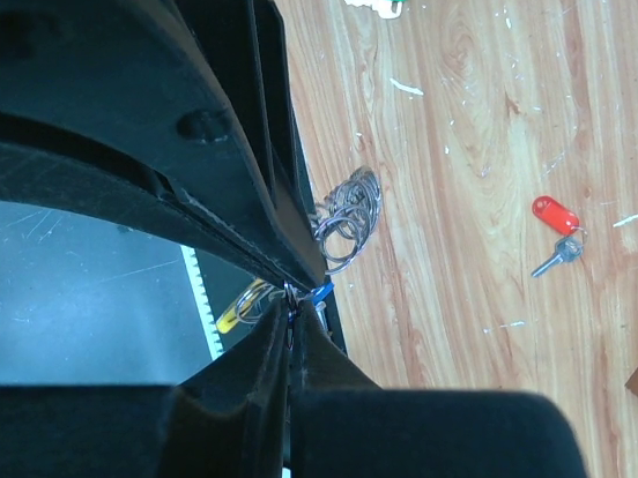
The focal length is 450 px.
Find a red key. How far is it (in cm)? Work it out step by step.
Position in the image: (544, 208)
Edges: (535, 201), (576, 230)
Span in pixels = √((576 − 535)² + (230 − 201)²) = 50 px
Actual span ≈ 4.8 cm
Depth = focal length × actual span ÷ span in pixels = 450 × 4.8 ÷ 50 = 43.2 cm
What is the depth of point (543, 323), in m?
0.457
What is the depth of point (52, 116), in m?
0.054
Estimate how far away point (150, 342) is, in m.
0.499
